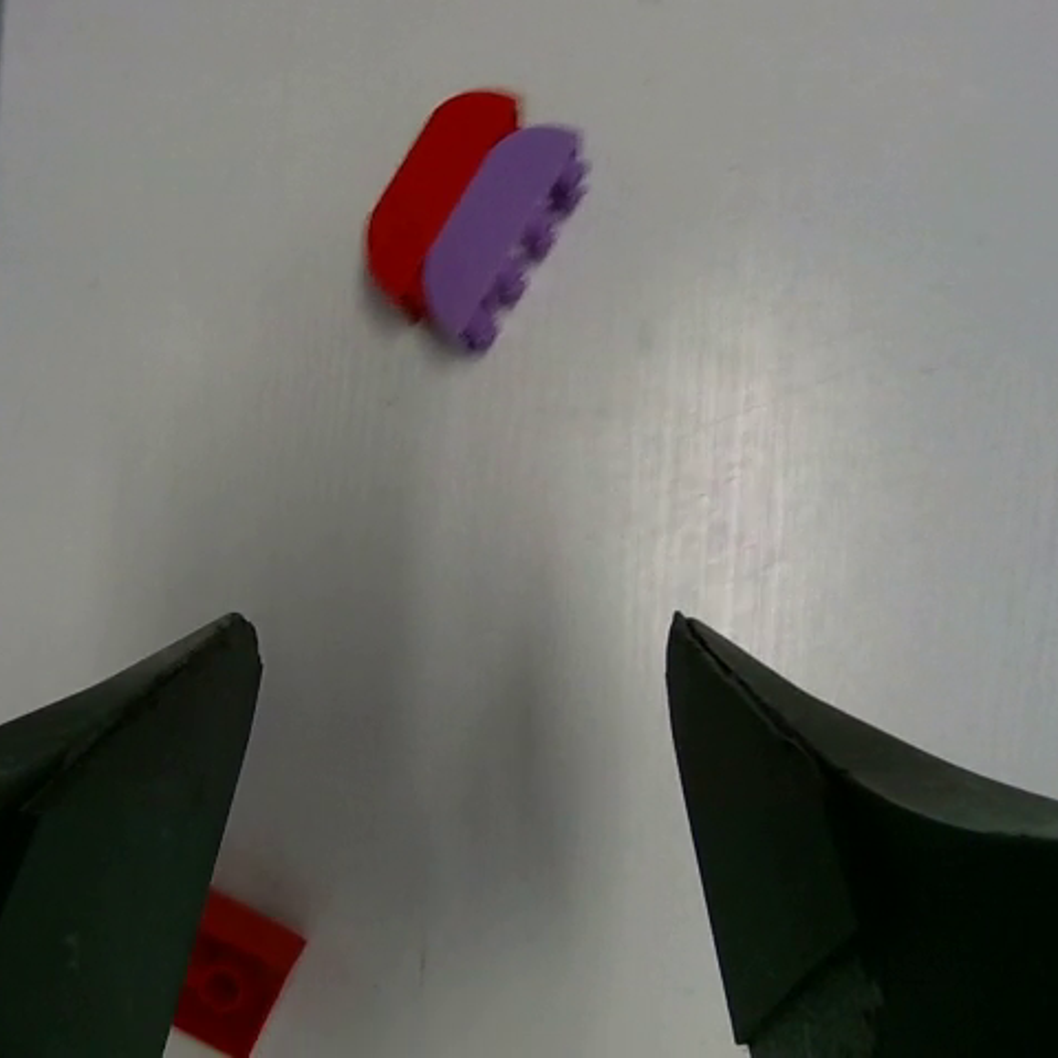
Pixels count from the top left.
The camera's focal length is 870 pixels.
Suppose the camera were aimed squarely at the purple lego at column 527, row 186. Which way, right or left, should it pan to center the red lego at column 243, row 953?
left
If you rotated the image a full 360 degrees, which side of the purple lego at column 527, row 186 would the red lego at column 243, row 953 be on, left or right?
left
